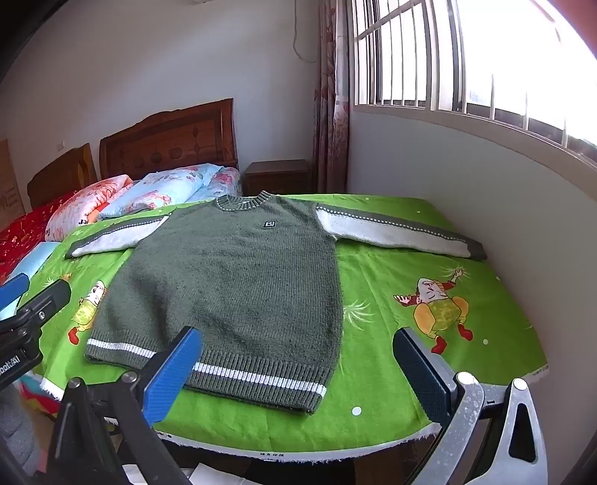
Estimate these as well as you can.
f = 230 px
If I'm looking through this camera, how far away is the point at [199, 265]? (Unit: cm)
38.1 cm from the camera.

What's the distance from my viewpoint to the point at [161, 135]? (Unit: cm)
It's 157.4 cm away.

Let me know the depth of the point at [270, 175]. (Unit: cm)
About 167.9 cm from the camera.

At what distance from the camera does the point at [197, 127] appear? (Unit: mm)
The depth is 1590 mm.

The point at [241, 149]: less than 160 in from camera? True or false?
True

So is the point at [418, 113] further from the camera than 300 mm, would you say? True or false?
True

